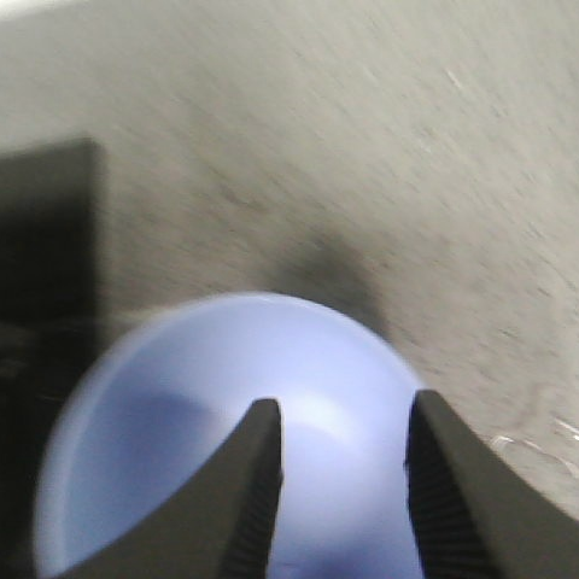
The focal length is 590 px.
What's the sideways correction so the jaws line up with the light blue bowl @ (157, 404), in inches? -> 3.1 inches to the left
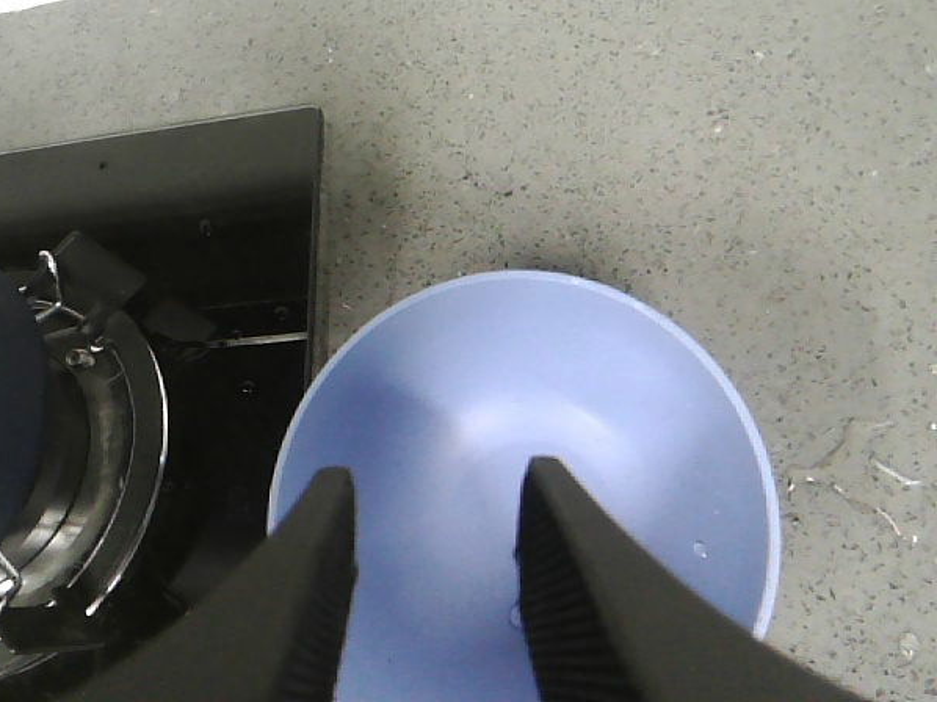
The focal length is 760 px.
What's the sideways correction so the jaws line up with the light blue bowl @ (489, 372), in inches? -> 0.8 inches to the right
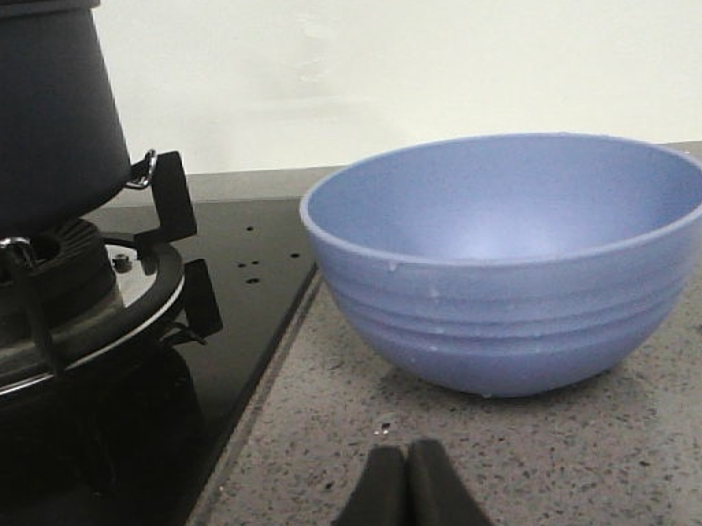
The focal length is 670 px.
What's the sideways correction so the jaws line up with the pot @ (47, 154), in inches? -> 5.7 inches to the left
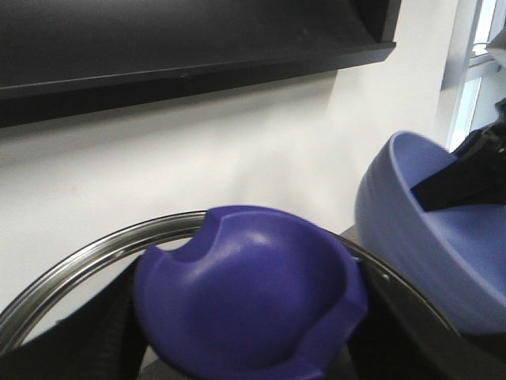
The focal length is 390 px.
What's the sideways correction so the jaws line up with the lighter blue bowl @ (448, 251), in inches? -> 3.9 inches to the right
